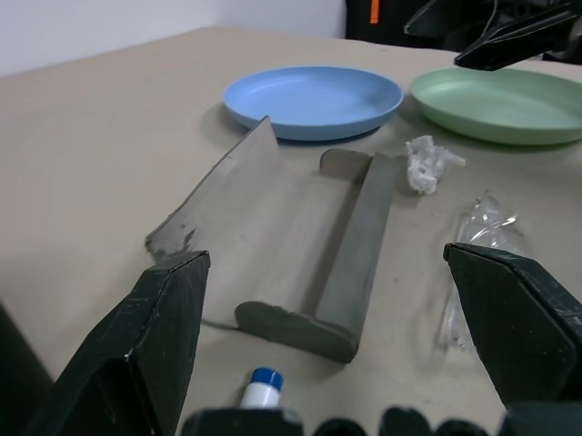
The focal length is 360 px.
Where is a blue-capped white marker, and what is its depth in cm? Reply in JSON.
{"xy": [260, 388], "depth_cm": 13.6}
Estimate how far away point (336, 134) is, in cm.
30.5
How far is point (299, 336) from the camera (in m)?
0.154
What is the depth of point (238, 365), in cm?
15.1
